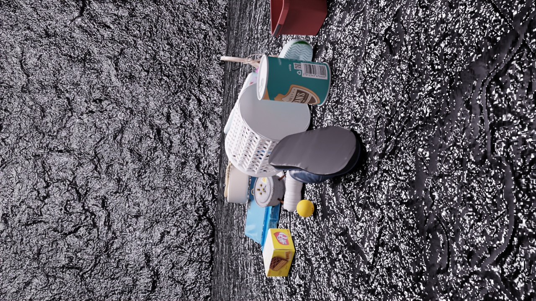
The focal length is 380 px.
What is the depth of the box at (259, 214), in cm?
124.6
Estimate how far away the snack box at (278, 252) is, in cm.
104.7
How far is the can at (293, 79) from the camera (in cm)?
86.7
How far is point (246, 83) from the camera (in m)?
1.072
